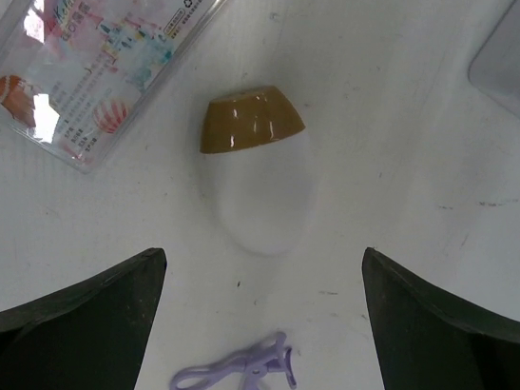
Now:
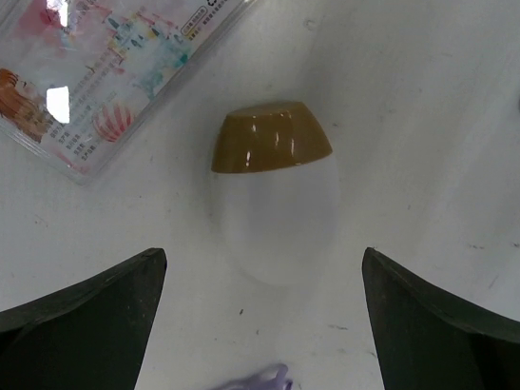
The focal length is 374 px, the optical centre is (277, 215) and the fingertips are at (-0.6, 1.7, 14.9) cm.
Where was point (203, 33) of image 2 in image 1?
[183, 32]
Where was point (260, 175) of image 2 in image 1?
[244, 152]
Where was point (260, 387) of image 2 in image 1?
[261, 354]
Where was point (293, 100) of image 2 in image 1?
[267, 84]
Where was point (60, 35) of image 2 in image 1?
[60, 42]
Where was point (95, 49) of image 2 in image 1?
[91, 53]
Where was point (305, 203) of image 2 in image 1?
[285, 175]
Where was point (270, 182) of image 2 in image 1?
[253, 159]
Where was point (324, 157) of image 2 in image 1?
[298, 132]
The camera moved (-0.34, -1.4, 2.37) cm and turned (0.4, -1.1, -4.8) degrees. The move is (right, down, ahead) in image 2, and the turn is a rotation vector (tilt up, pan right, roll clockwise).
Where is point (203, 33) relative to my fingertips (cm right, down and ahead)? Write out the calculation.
In image 1: (183, 32)
Lens distortion: small
With the camera's turn undone = (183, 32) rotated by (-0.4, 1.1, 4.8) degrees = (206, 29)
Disparity in y = 29 - 33 = -4 px, too small to triangulate
Depth by eye ≈ 14.3 cm
Right of the camera = (x - centre x) · depth / focal length = (203 - 277) · 14.3 / 374 = -2.8 cm
Down from the camera = (y - centre y) · depth / focal length = (33 - 215) · 14.3 / 374 = -7.0 cm
Offset = (right, down, depth) - fingertips = (-2.8, -7.0, 14.3) - (-0.6, 1.7, 14.9) = (-2.2, -8.7, -0.6) cm
Would the fingertips close on that exact spot? no
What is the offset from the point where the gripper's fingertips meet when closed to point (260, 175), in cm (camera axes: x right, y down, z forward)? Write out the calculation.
In image 1: (244, 152)
Lens distortion: small
With the camera's turn undone = (244, 152) rotated by (-0.4, 1.1, 4.8) degrees = (257, 153)
Disparity in y = 153 - 175 = -22 px
Pixels from centre = 153 - 215 = -62 px
Depth = (focal length · move down - pixels from centre · move ahead) / disparity = (374 · (-1.4) - (-62) · 2.37) / (-22) = (-523.6 - (-146.94)) / (-22) = -376.66 / (-22) = 17.1 cm
Right of the camera = (x - centre x) · depth / focal length = (260 - 277) · 17.1 / 374 = -0.8 cm
Down from the camera = (y - centre y) · depth / focal length = (175 - 215) · 17.1 / 374 = -1.8 cm
Offset = (right, down, depth) - fingertips = (-0.8, -1.8, 17.1) - (-0.6, 1.7, 14.9) = (-0.2, -3.5, 2.2) cm
Would the fingertips close on that exact spot? no
